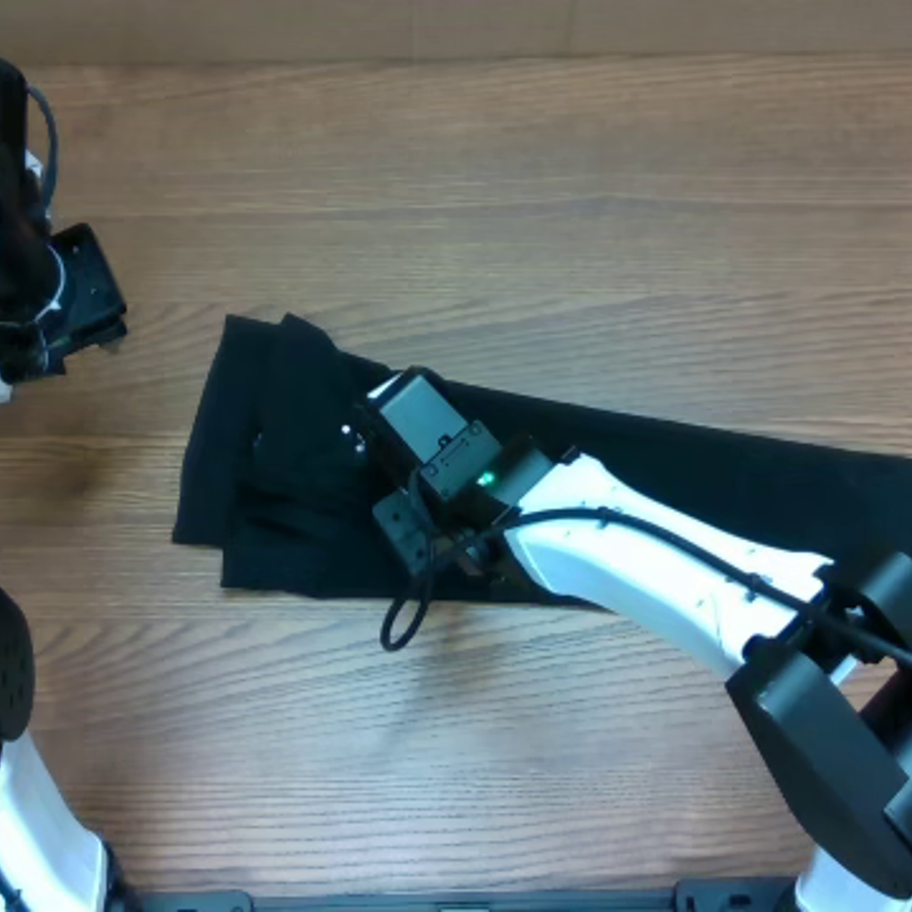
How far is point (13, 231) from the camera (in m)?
0.63
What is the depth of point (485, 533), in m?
0.64
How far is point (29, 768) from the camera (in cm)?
59.6
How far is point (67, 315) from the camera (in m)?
0.71
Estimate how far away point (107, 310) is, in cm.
71.4
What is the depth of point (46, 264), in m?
0.68
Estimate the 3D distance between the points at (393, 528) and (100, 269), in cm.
26.2
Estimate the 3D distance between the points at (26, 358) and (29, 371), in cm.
1.7
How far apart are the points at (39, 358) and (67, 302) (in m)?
0.04
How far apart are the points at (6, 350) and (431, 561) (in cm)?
31.5
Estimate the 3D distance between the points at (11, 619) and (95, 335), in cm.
26.2
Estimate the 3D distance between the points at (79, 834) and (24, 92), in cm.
43.0
